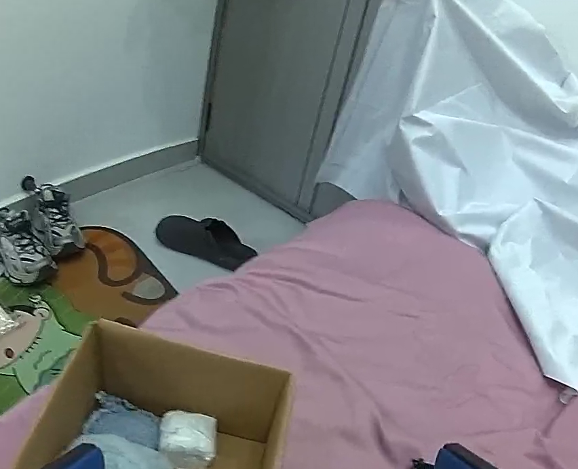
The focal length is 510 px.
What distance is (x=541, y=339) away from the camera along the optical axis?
52.8 centimetres

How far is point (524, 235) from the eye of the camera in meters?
0.68

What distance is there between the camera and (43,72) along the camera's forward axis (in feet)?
3.69

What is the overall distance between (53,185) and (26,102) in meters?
0.27

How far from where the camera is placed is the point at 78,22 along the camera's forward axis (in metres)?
1.13

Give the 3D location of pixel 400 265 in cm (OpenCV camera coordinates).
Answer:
(13.8, 3.6, 61.8)

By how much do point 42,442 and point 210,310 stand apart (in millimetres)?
243

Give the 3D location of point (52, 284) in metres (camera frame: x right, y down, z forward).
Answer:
(-0.548, 0.101, 1.082)

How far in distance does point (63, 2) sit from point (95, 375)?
1074 mm

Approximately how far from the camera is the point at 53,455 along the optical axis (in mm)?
284

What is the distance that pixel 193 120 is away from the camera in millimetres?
1652

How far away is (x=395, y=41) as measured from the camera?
0.76 meters

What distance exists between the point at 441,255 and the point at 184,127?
1190mm

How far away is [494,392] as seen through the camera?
1.537 feet

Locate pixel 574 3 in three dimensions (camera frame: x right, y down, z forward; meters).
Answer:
(0.589, -0.514, 0.858)

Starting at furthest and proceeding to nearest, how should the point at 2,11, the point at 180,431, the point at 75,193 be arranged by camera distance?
the point at 75,193
the point at 2,11
the point at 180,431

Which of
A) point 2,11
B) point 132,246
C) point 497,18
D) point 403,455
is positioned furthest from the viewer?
point 132,246

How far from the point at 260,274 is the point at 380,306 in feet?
0.45

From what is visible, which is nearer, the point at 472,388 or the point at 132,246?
the point at 472,388

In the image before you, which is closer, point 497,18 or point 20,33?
point 497,18

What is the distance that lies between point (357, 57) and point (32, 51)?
804 mm

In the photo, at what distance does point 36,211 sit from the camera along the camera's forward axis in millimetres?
1131

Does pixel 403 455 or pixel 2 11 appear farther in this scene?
pixel 2 11
